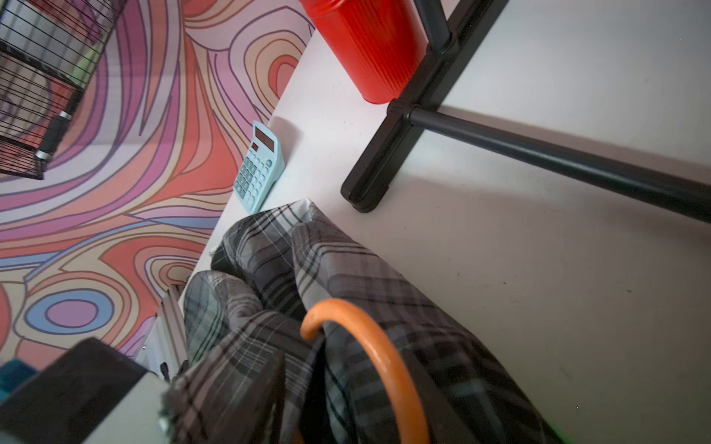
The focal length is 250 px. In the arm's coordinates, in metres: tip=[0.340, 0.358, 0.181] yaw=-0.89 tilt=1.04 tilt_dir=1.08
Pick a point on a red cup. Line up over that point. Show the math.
Red cup: pixel (371, 31)
Where the gripper would land: (450, 358)
Error right in the picture ≈ -0.005 m
Error up in the picture ≈ 0.297 m
Picture right, in the arm's axes = (cos(yaw), sin(yaw)) = (cos(-0.89), sin(-0.89)) = (0.629, -0.777)
Picture up, in the arm's axes = (-sin(yaw), cos(yaw)) = (0.777, 0.629)
Move = error right × picture right + error up × picture up = -0.005 × (0.629, -0.777) + 0.297 × (0.777, 0.629) = (0.228, 0.191) m
Target = tip + move = (0.340, 0.358) + (0.228, 0.191) = (0.568, 0.549) m
Distance to move = √(0.228² + 0.191²) = 0.297 m
Lined up before the move (within 0.02 m)? 0.297 ≥ 0.02, so no
